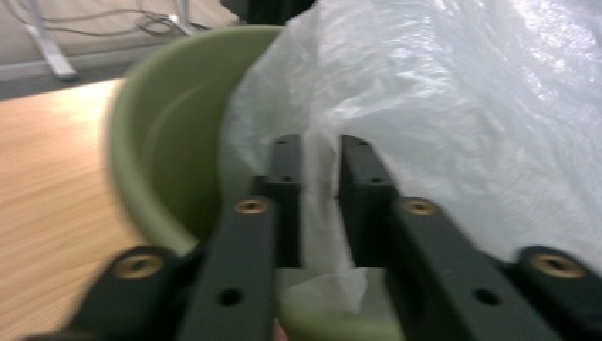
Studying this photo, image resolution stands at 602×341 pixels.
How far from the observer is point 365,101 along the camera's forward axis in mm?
122

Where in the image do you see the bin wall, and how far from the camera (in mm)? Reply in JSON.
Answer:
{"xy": [162, 142], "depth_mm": 174}

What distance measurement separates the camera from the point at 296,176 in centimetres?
8.5

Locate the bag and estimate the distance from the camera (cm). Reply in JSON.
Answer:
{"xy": [462, 107], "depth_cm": 12.4}

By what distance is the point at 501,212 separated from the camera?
11.3 centimetres

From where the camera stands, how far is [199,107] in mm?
201

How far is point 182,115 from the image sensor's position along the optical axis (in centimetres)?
18.9

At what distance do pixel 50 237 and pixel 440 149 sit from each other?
0.329 meters

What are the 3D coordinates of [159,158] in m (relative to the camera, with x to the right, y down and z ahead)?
(-0.079, -0.007, 0.172)

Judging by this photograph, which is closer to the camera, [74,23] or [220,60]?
[220,60]

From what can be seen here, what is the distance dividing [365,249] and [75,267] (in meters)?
0.285

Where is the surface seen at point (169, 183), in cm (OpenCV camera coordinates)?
(-8.1, 0.8, 19.0)

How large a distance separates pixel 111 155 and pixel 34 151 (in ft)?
1.047

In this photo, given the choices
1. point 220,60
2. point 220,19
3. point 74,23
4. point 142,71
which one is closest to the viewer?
point 142,71

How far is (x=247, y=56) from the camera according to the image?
216mm

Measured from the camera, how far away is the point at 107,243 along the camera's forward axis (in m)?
0.284

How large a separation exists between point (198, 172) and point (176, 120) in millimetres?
47

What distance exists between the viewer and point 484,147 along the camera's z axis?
121 millimetres

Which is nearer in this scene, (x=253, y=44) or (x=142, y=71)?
(x=142, y=71)
